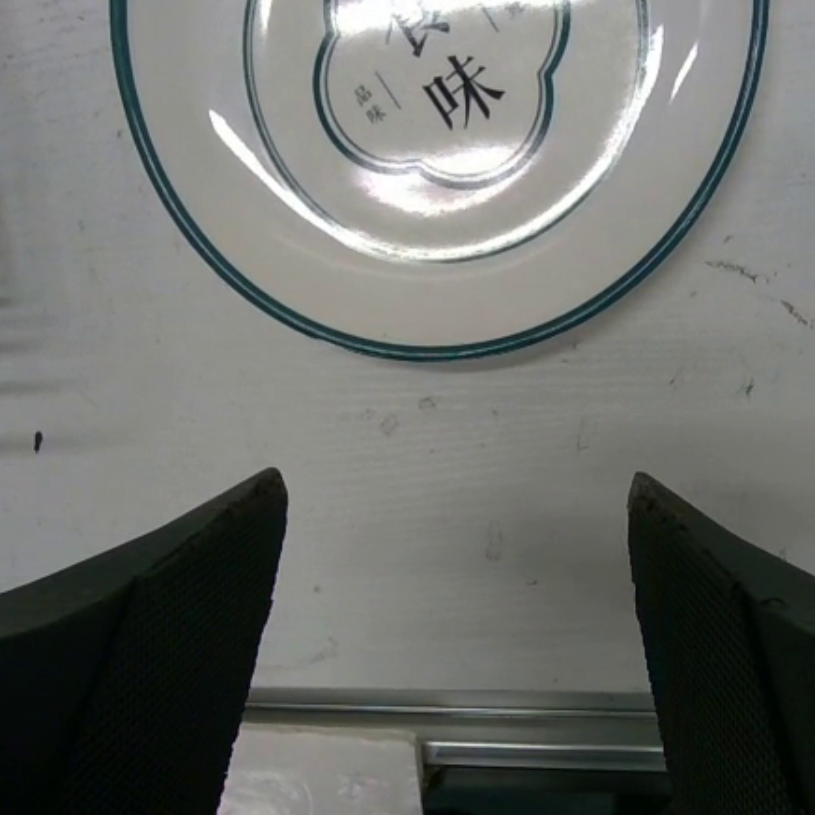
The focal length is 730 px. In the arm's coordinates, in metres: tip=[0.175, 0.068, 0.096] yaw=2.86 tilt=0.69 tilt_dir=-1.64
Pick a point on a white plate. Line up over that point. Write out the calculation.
White plate: at (432, 154)
Where the gripper would land: (511, 403)
Error right in the picture ~ -0.024 m
Error up in the picture ~ 0.075 m
Picture right, in the arm's axes = (cos(yaw), sin(yaw)) = (cos(2.86), sin(2.86)) = (-0.961, 0.278)
Picture up, in the arm's axes = (-sin(yaw), cos(yaw)) = (-0.278, -0.961)
Move = error right * picture right + error up * picture up = -0.024 * (-0.961, 0.278) + 0.075 * (-0.278, -0.961) = (0.002, -0.079) m
New position = tip + move = (0.175, 0.068) + (0.002, -0.079) = (0.177, -0.011) m
Length of the move = sqrt(0.002**2 + (-0.079)**2) = 0.079 m
Lined up before the move (within 0.02 m)? 0.079 >= 0.02, so no
